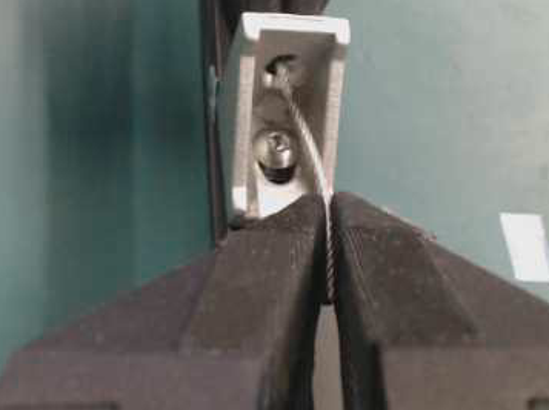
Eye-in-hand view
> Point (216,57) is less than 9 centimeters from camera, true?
No
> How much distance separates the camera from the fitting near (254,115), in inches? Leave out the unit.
7.1
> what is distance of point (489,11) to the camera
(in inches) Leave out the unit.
10.4
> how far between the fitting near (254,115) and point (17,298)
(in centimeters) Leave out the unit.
6.5
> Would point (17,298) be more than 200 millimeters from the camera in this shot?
No
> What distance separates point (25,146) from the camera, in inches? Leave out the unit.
8.4
